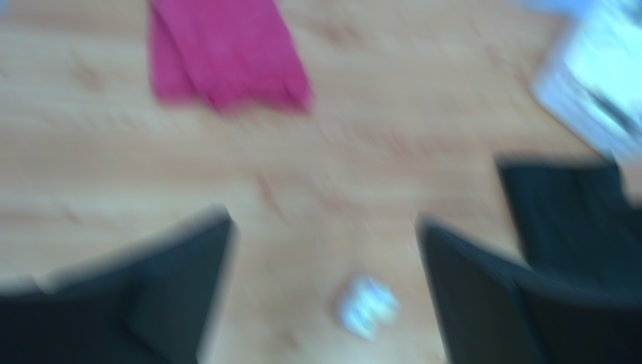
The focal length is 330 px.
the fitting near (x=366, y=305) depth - 353 mm
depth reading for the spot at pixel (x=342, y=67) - 498 mm
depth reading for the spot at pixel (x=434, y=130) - 501 mm
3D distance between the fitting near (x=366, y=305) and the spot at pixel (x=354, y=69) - 343 mm
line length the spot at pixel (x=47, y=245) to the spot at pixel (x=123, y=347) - 353 mm
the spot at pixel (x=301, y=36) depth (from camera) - 499 mm
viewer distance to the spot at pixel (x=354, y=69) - 503 mm
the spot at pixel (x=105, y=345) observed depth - 67 mm
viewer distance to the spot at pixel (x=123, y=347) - 73 mm
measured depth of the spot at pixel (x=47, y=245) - 330 mm
